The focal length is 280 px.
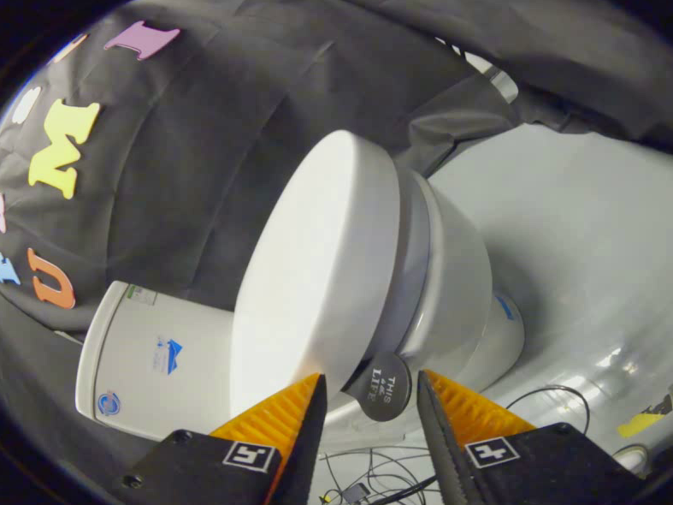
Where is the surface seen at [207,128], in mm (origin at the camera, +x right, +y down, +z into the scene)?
(-413, -438, 699)

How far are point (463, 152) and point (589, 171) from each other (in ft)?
1.457

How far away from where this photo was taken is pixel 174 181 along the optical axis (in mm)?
759

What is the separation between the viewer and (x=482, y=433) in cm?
6.8

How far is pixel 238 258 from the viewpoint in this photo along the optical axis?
3.310 ft

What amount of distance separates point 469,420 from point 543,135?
74.1 centimetres

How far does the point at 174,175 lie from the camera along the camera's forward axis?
0.746 m

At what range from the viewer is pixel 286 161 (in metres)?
0.849

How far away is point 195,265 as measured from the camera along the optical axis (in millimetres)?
960

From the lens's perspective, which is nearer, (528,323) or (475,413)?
(475,413)

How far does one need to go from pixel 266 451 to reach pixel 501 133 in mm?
922

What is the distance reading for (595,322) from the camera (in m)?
0.245

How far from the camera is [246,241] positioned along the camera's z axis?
0.981 metres

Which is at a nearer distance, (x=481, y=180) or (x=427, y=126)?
(x=481, y=180)

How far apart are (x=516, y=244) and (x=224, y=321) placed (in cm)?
61.6

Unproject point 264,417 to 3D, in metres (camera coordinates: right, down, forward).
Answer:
(-0.034, 0.079, 0.094)
